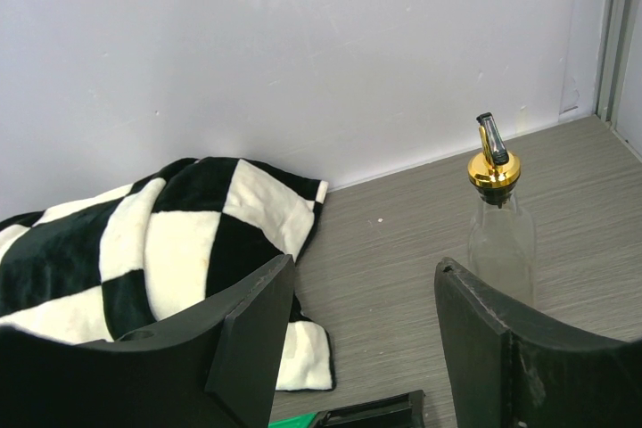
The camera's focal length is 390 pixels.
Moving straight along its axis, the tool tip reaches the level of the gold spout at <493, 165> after 0.108 meters.
